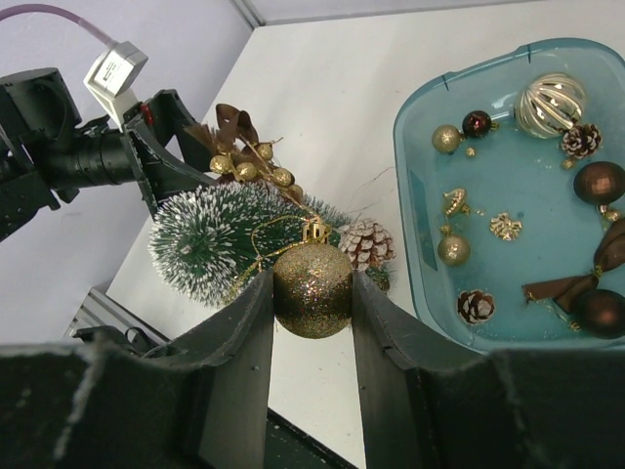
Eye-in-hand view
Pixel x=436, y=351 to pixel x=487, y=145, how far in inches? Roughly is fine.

20 inches

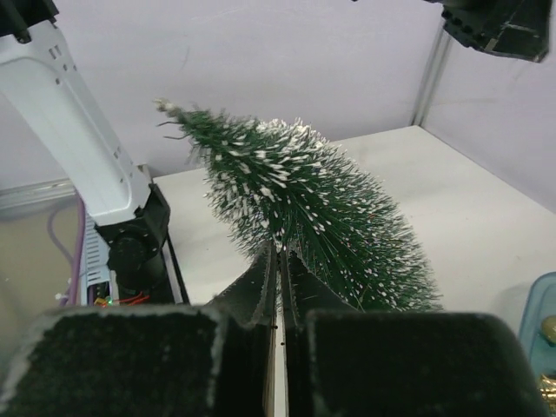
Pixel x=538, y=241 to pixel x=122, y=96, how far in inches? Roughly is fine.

32 inches

